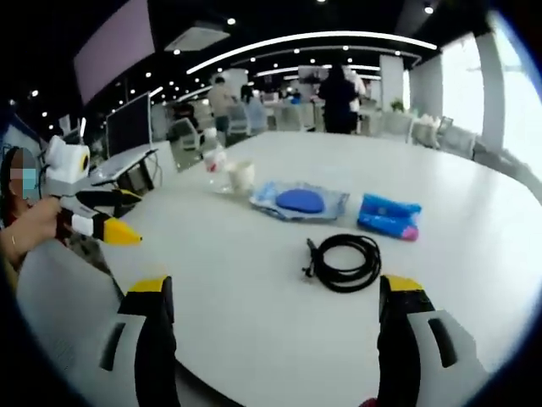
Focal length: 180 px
Checking: how far is the pale paper cup near (241, 176) from my camera right now? Give it in centimetres.
Answer: 40.4 centimeters
What's the z-distance of the red label near (215, 161) from the camera? Give it in centimetres.
Answer: 43.3 centimeters
Tell me the distance from the viewpoint to the spot at (366, 106). Give it in centimetres.
Answer: 432.8 centimeters
What's the distance from my viewpoint to the spot at (334, 298)? Give it in centimetres.
Answer: 19.8 centimeters
Need the camera-distance difference: the spot at (173, 251) minus the spot at (175, 281). Give it in centimetres.
Answer: 6.0 centimeters
Say the depth of the spot at (233, 192). Give it in centimetres.
Answer: 47.6 centimeters
distance from camera to the spot at (400, 77)? Give it in centimetres.
Answer: 325.7 centimeters
